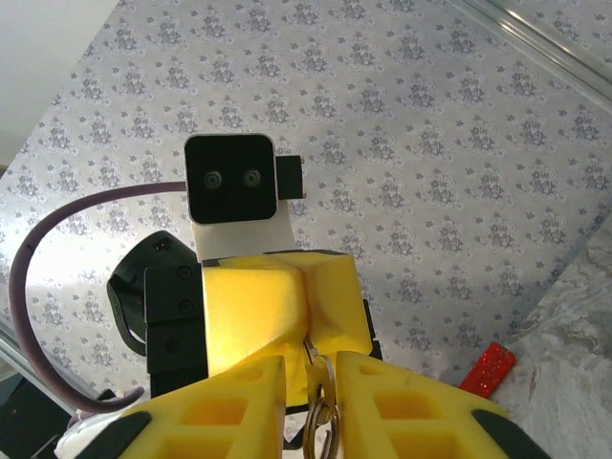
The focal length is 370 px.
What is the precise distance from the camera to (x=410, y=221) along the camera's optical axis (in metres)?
0.653

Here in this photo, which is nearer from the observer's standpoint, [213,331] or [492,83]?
[213,331]

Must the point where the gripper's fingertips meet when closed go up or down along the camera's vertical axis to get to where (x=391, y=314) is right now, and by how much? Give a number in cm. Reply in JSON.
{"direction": "down", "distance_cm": 11.4}

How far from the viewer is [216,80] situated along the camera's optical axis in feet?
2.221

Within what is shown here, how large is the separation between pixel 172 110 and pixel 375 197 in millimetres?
402

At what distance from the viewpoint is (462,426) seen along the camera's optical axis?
0.059 metres

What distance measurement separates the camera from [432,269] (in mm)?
650

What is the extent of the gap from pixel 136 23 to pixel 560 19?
2.371ft

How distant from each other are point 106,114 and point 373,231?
0.537 meters

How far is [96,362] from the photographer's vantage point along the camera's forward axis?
0.671 metres

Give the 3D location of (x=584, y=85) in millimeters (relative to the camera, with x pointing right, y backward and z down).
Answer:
(460, -614, -238)

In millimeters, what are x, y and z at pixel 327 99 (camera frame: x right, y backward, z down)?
(35, -663, -229)

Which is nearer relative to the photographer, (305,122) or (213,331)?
(213,331)

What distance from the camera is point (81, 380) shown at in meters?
0.674

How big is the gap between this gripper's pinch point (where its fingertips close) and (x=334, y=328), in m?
0.012

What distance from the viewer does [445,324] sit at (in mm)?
648

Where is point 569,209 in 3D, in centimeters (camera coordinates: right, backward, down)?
(44.4, -62.8, -3.2)

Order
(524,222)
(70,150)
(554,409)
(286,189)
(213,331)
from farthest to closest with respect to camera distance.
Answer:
(70,150)
(524,222)
(554,409)
(286,189)
(213,331)

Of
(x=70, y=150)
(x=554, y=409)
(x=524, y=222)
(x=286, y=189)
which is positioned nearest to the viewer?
(x=286, y=189)

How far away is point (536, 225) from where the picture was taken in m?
0.634

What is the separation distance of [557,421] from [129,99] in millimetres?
809

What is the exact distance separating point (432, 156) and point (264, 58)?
0.347 m

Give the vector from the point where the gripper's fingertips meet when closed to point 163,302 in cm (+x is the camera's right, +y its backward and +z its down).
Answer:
(-6.3, -6.7, -0.4)

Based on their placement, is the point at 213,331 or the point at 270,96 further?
the point at 270,96

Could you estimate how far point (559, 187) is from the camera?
63.0 centimetres

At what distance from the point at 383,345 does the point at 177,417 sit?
2.097 ft

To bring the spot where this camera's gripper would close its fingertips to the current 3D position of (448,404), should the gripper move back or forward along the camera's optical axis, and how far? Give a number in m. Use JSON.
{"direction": "back", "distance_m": 0.028}
